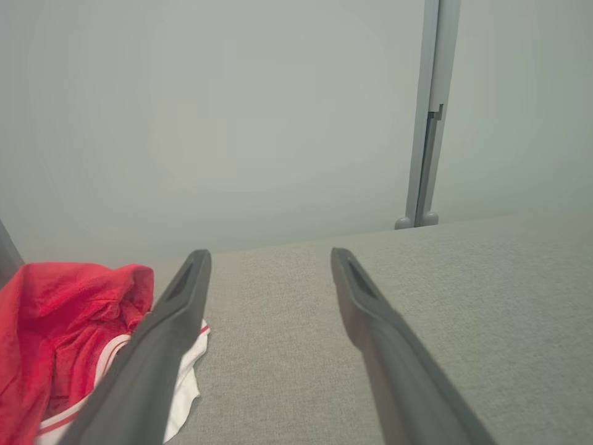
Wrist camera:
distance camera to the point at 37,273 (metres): 0.22
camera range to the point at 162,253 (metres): 0.72
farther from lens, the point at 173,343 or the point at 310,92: point at 310,92
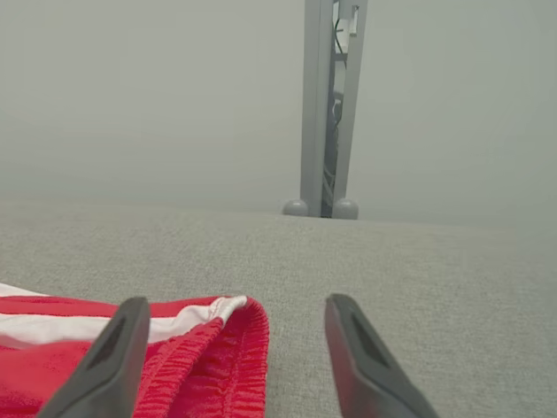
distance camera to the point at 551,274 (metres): 0.32
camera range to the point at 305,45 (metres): 0.60
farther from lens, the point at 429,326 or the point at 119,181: point at 119,181
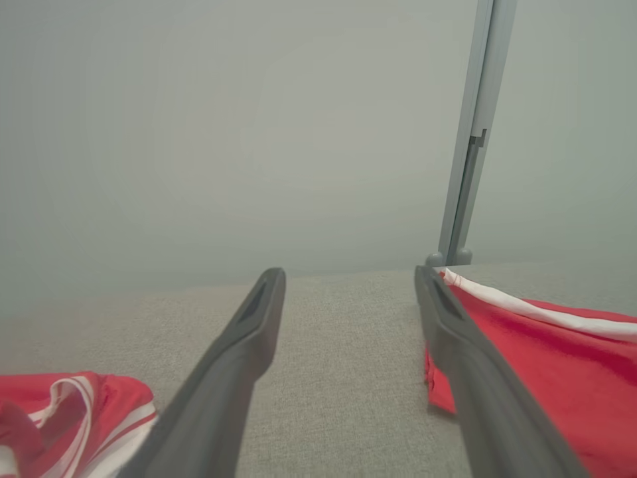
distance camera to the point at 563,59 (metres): 0.56
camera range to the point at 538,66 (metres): 0.56
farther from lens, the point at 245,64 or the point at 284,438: point at 245,64
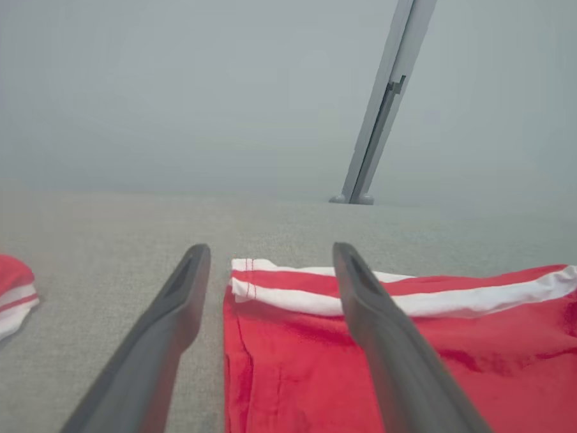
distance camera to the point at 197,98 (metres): 0.56
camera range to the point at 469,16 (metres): 0.59
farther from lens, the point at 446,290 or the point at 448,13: point at 448,13
